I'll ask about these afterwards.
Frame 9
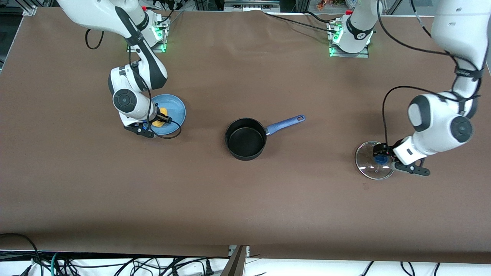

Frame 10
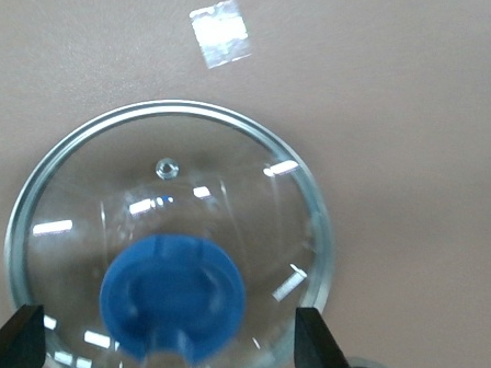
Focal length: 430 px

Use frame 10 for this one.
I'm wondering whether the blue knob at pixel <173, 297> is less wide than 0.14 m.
Yes.
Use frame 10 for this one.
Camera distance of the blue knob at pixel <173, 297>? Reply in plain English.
The blue knob at pixel <173, 297> appears at a camera distance of 0.189 m.
